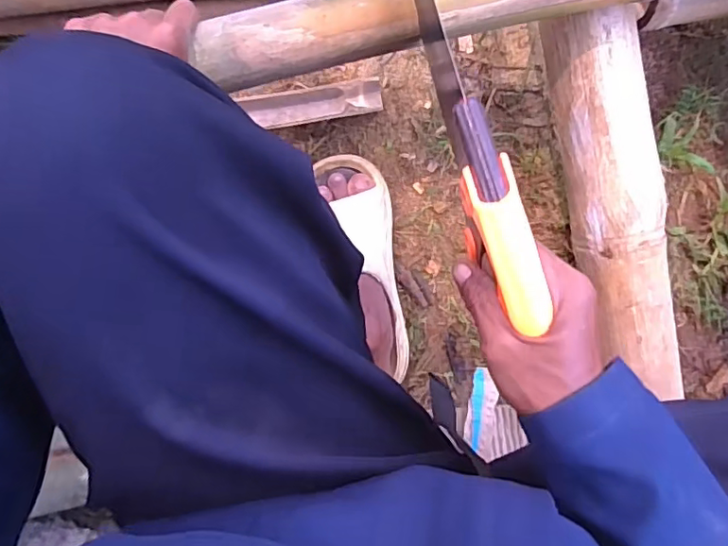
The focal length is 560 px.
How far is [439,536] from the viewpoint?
0.260m

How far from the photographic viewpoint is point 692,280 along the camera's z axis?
660 millimetres

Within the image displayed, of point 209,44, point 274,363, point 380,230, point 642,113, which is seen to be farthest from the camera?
point 380,230

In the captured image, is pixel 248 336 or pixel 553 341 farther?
pixel 553 341

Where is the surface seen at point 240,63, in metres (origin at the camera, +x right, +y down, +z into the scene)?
(-0.093, -0.160, 0.417)

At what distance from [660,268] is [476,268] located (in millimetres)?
293

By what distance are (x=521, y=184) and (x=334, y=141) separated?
22.6 cm

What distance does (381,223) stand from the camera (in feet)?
1.954

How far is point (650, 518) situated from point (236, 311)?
0.772 ft

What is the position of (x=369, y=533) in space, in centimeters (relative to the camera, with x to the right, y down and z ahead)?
(0.4, 11.2, 26.5)

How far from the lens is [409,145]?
63.4 cm

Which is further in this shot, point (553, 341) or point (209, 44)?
point (209, 44)

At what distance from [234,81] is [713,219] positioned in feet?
1.904

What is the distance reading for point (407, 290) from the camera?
66.9 cm

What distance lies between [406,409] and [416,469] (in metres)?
0.072

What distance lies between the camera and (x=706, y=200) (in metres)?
0.654

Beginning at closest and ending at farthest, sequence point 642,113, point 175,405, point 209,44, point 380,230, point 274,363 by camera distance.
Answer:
1. point 175,405
2. point 274,363
3. point 209,44
4. point 642,113
5. point 380,230

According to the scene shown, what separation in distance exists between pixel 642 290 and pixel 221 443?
1.427 ft

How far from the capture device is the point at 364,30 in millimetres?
414

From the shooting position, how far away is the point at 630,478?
30.5 cm

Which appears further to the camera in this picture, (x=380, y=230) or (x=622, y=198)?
(x=380, y=230)

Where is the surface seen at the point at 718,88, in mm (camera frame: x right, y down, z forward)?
(430, -224, 620)

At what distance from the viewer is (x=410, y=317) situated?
678mm
